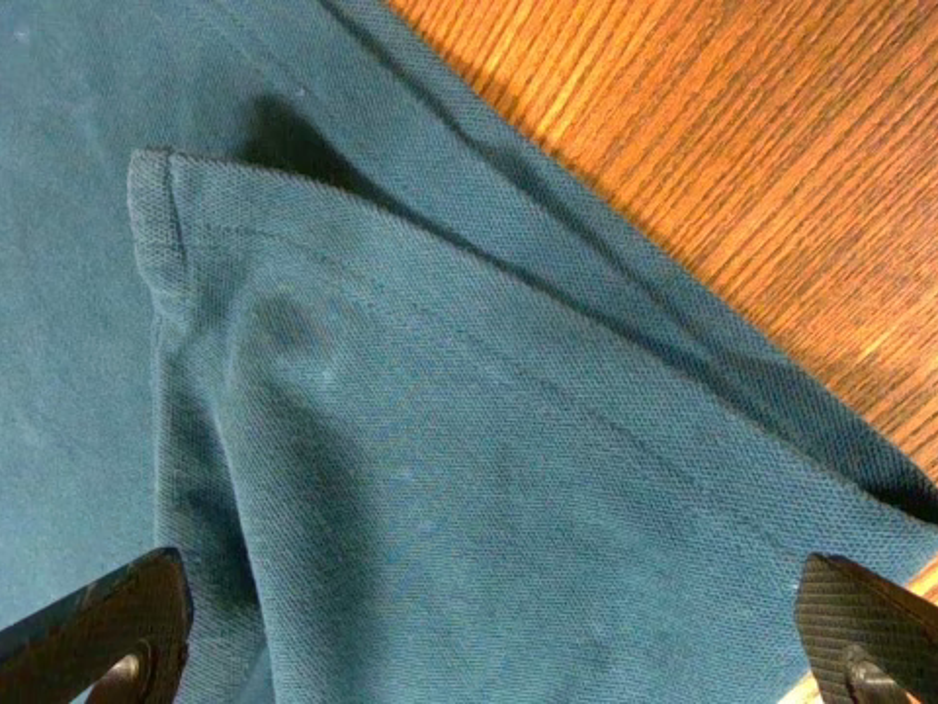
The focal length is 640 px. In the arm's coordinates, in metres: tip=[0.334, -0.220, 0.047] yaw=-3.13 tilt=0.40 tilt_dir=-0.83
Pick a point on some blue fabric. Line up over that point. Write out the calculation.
Blue fabric: at (507, 470)
Where the gripper would land: (574, 468)
Gap right in the picture ≈ -0.016 m
Gap up in the picture ≈ -0.003 m
Picture right, in the arm's axes = (cos(yaw), sin(yaw)) = (cos(-3.13), sin(-3.13)) = (-1.000, -0.012)
Picture up, in the arm's axes = (-sin(yaw), cos(yaw)) = (0.012, -1.000)
Move = gap right × picture right + gap up × picture up = -0.016 × (-1.000, -0.012) + (-0.003) × (0.012, -1.000) = (0.016, 0.003) m
Target = tip + move = (0.334, -0.220) + (0.016, 0.003) = (0.350, -0.217) m
Length of the move = √(0.016² + 0.003²) = 0.016 m
Already lined up (within 0.02 m)? 0.016 < 0.02, so yes
